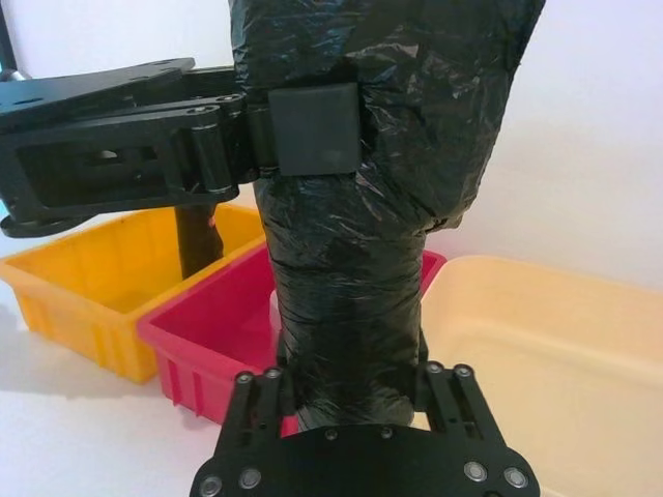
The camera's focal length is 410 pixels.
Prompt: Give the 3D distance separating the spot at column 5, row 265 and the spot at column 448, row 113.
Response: about 17 in

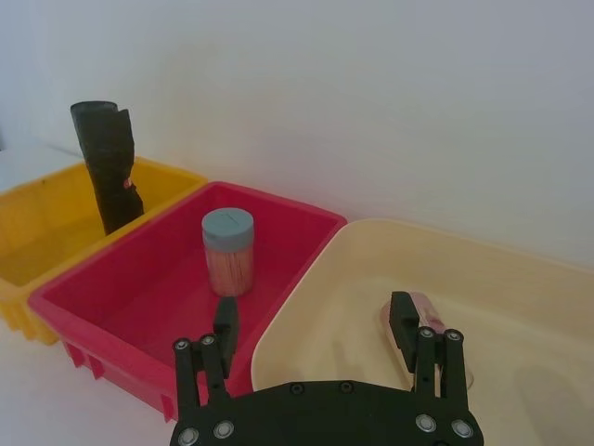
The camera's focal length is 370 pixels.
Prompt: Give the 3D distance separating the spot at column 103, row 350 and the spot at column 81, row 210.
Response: about 12 in

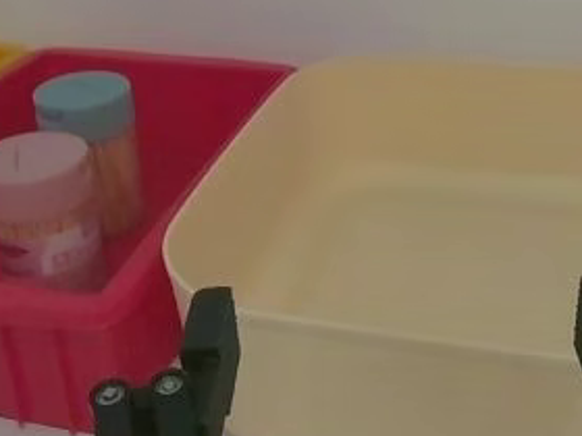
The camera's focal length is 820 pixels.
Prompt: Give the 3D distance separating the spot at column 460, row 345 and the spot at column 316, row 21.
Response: about 13 in

